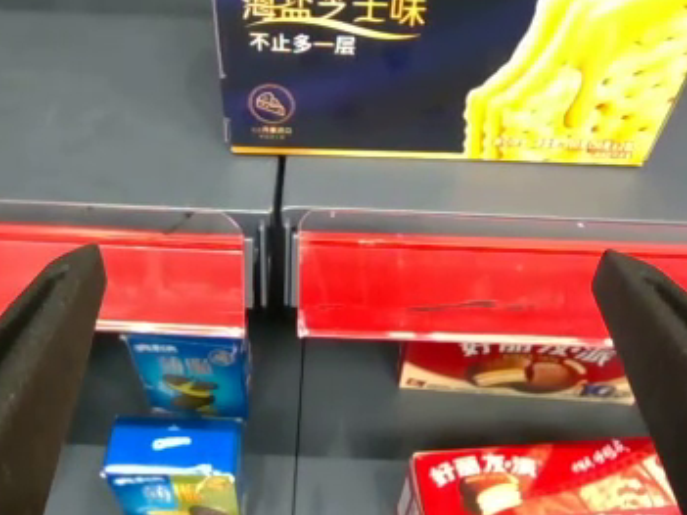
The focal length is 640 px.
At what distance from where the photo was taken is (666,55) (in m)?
0.219

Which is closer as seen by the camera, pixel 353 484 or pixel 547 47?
pixel 547 47

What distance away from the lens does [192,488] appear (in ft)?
1.517

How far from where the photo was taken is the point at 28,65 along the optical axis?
28.5 centimetres

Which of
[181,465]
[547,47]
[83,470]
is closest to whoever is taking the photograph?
[547,47]

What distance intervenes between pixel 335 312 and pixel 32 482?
0.156 meters

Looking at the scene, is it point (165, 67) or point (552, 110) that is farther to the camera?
point (165, 67)

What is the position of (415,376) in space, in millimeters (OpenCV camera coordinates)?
(70, 118, 627)

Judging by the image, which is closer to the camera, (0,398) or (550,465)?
(0,398)

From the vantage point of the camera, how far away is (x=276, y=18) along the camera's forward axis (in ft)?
0.687

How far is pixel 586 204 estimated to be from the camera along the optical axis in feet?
0.785

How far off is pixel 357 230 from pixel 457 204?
0.126 feet

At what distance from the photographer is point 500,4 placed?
20.7 cm

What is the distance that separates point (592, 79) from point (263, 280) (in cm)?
13.5

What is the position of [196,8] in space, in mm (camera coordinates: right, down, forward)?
(-74, -125, 322)

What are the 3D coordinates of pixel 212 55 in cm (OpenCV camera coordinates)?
(-6.1, -9.3, 29.7)

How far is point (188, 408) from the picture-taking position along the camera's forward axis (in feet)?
1.894

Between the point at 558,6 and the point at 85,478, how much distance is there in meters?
0.532

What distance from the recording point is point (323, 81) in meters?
0.227

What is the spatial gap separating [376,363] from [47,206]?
17.93 inches

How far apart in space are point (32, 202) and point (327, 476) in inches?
16.50

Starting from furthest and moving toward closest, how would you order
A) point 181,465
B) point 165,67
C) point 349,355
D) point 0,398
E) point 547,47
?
point 349,355
point 181,465
point 165,67
point 547,47
point 0,398

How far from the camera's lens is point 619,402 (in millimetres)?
627
